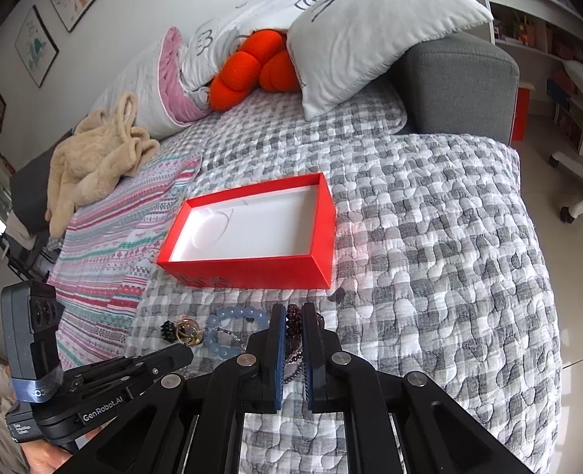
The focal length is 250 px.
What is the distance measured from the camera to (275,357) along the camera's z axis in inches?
2.99

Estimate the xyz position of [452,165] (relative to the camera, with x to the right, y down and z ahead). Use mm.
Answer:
(195, -89, 243)

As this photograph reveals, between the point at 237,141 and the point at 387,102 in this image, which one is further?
the point at 237,141

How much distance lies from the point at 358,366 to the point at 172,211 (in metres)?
0.491

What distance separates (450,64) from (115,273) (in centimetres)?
75.5

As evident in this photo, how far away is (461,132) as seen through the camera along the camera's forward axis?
0.303m

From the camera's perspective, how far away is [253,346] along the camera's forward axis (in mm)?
87

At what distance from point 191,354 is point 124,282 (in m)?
0.331

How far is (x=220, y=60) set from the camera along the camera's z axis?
2.201ft

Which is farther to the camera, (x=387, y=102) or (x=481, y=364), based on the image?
(x=387, y=102)

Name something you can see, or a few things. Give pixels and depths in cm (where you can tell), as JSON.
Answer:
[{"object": "white pillow", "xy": [362, 34]}, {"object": "striped blanket", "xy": [114, 234], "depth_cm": 60.2}, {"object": "beige garment", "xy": [94, 158], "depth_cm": 79.5}]

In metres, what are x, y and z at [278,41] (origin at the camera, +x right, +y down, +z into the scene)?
(-0.041, -0.592, 0.570)

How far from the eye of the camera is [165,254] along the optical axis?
0.253 metres

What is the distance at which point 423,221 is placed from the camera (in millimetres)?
220

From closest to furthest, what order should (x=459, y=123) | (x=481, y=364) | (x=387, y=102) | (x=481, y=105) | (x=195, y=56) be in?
(x=481, y=364) < (x=481, y=105) < (x=459, y=123) < (x=387, y=102) < (x=195, y=56)

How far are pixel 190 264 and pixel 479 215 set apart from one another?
29.5 cm

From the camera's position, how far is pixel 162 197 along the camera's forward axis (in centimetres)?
56.2

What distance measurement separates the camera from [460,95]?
254 mm
